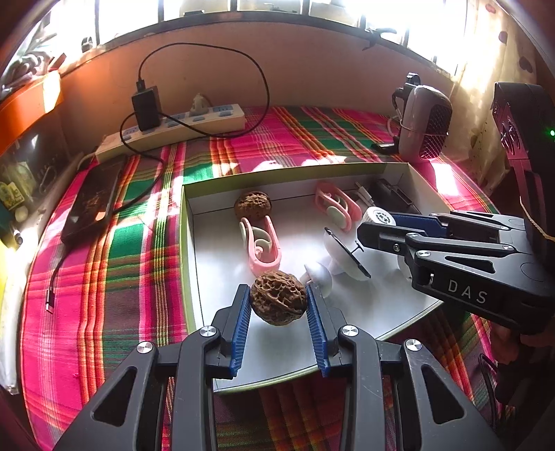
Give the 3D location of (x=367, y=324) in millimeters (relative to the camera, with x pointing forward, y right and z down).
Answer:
(129, 62, 61)

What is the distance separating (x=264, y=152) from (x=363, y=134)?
0.667 ft

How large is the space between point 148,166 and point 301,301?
0.264 meters

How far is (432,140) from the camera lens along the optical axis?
241 millimetres

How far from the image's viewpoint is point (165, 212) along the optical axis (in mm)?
183

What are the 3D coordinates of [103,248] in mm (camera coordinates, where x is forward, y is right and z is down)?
(152, -163, 12)

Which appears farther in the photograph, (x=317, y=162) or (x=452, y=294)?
(x=317, y=162)

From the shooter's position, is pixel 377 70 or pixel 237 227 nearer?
pixel 237 227

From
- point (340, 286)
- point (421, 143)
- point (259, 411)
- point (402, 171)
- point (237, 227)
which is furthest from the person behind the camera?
point (421, 143)

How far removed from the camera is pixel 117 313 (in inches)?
4.72

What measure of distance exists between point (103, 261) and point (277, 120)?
33.3 centimetres

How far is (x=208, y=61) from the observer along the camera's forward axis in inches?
11.15

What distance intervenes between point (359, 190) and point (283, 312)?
0.465 feet

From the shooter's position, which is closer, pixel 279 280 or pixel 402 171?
pixel 279 280

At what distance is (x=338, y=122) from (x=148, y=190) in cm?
34.5

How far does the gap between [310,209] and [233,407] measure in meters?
0.168

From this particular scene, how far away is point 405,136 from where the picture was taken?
0.253m

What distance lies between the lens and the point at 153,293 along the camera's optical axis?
13.5cm

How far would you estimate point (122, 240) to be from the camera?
0.160 m

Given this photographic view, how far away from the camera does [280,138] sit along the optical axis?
28.7 cm

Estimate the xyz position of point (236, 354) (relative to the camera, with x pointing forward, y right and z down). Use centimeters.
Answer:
(7.2, -1.6, 4.5)

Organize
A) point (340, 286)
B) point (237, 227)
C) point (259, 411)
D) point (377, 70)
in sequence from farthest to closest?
point (377, 70)
point (237, 227)
point (340, 286)
point (259, 411)

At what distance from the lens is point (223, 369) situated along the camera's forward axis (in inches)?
2.53
